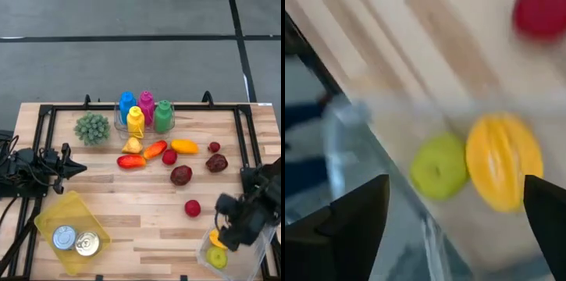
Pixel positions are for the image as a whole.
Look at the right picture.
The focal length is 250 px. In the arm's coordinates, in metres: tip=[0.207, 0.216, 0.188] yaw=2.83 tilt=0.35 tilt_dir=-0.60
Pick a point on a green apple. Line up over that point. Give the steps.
Green apple: pixel (439, 165)
Where the gripper would land: (495, 122)
Error right in the picture ≈ -0.051 m
Error up in the picture ≈ -0.045 m
Picture right, in the arm's axes = (cos(yaw), sin(yaw)) = (cos(2.83), sin(2.83)) = (-0.952, 0.307)
Picture up, in the arm's axes = (-sin(yaw), cos(yaw)) = (-0.307, -0.952)
Move = error right * picture right + error up * picture up = -0.051 * (-0.952, 0.307) + (-0.045) * (-0.307, -0.952) = (0.062, 0.027) m
New position = tip + move = (0.207, 0.216) + (0.062, 0.027) = (0.269, 0.243) m
Distance to move = sqrt(0.062^2 + 0.027^2) = 0.068 m
Lined up already (within 0.02 m)? 0.068 >= 0.02, so no
